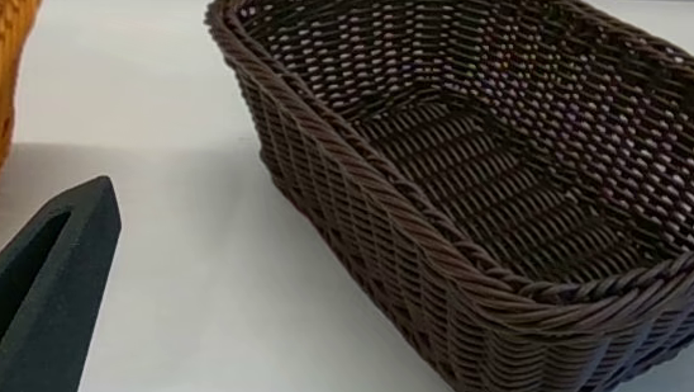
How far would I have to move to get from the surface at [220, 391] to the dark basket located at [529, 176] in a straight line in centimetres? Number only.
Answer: 21.2
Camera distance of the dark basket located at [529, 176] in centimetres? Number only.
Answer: 45.4
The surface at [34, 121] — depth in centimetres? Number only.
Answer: 51.8
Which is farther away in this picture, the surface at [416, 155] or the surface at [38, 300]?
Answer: surface at [416, 155]
